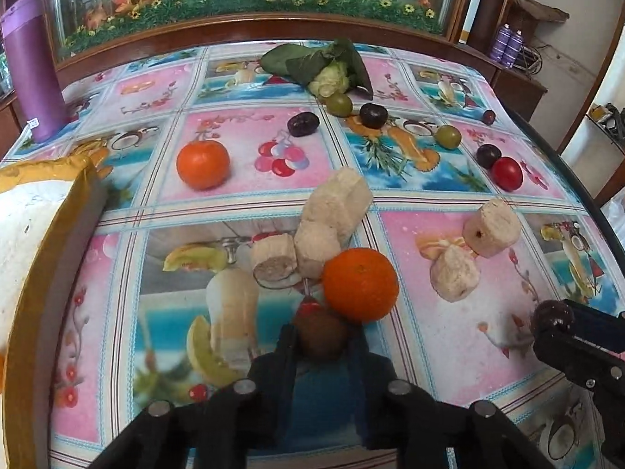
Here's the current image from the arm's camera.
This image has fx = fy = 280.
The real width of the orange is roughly 1.3 in.
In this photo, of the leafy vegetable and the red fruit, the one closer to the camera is the red fruit.
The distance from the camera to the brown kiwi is 4.4 in.
